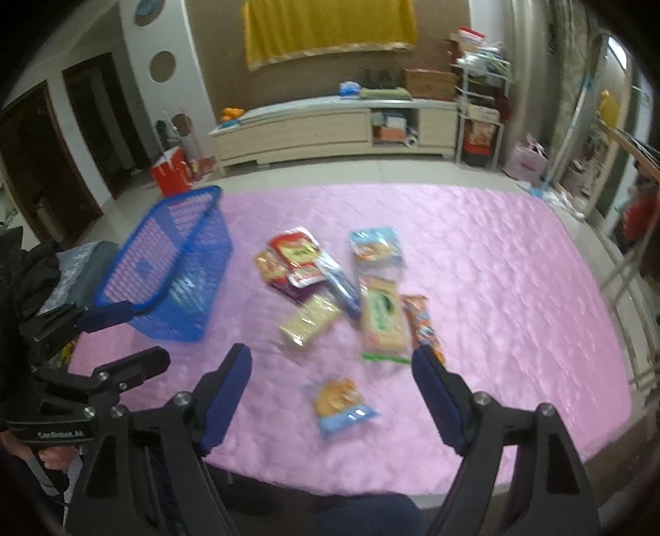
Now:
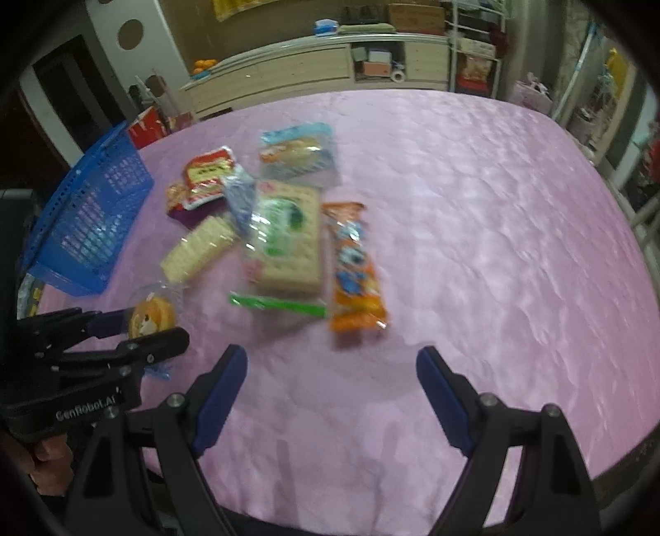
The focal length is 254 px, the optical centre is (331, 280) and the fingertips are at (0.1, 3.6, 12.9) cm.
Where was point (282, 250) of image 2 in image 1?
[386, 327]
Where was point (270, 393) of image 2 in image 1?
[382, 410]
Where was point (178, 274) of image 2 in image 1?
[303, 338]
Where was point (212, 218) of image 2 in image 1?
[319, 296]
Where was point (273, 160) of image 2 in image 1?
[365, 259]
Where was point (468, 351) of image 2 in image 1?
[485, 379]
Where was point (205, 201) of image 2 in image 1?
[311, 282]
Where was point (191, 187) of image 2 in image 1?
[291, 266]
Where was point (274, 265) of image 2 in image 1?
[384, 337]
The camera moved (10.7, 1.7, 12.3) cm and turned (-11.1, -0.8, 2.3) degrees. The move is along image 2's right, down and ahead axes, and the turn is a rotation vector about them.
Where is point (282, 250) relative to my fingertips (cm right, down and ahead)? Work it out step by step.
In image 1: (386, 327)
Lens distortion: small
Corrected for the turn = (386, 327) rotated by (11.1, 0.8, -2.3) degrees = (390, 275)
Shift in x = 390 - 282 = 108 px
Pixels from centre = 390 - 331 = 59 px
Depth = (focal length × move right - pixels from centre × move ahead) / shift = (254 × 10.7 - 59 × 12.3) / 108 = (2717.8 - 725.7) / 108 = 1992.1 / 108 = 18.4 cm
Right of the camera = (x - centre x) × depth / focal length = (282 - 331) × 18.4 / 254 = -3.5 cm
Down from the camera = (y - centre y) × depth / focal length = (250 - 280) × 18.4 / 254 = -2.2 cm
Offset = (right, down, depth) - fingertips = (-3.5, -2.2, 18.4) - (0.1, 3.6, 12.9) = (-3.6, -5.8, 5.5) cm
Would the fingertips close on that exact spot? no
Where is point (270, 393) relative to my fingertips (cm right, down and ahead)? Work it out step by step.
In image 1: (382, 410)
Lens distortion: too large to triangulate
Depth by eye ≈ 15.4 cm
Right of the camera ≈ -4.1 cm
Down from the camera ≈ 7.6 cm
Offset = (right, down, depth) - fingertips = (-4.1, 7.6, 15.4) - (0.1, 3.6, 12.9) = (-4.2, 4.0, 2.5) cm
Would the fingertips close on that exact spot? no
